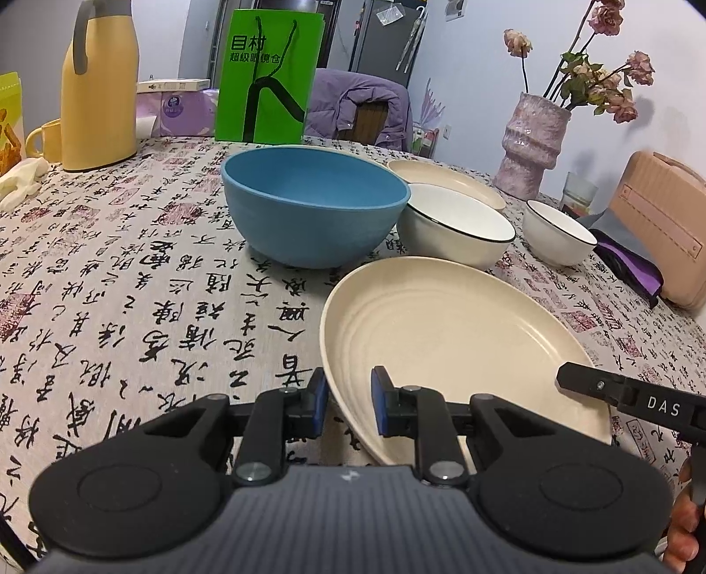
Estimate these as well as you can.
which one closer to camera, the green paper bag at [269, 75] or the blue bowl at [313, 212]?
the blue bowl

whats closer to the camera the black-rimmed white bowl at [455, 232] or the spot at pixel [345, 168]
the black-rimmed white bowl at [455, 232]

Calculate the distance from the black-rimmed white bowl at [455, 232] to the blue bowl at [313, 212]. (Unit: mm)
113 millimetres

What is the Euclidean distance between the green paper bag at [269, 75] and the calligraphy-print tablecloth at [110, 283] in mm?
481 millimetres

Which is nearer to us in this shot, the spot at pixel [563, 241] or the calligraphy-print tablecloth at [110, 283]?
the calligraphy-print tablecloth at [110, 283]

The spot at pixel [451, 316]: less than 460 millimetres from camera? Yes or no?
yes

